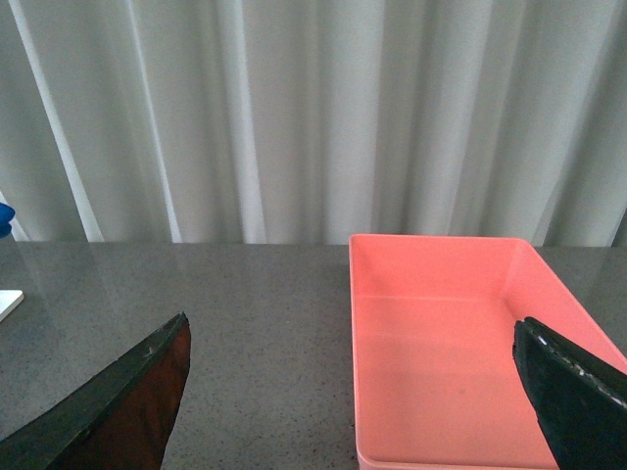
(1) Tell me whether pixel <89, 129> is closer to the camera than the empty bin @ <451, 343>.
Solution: Nope.
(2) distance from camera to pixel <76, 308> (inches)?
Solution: Pixel <76, 308> sits about 22.9 in away.
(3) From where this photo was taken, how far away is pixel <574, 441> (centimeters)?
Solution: The depth is 7.9 cm.
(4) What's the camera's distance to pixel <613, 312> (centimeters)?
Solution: It's about 56.3 cm away.
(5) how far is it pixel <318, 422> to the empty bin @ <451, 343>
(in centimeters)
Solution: Looks like 20.7 cm.
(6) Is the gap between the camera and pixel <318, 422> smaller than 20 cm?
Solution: Nope.
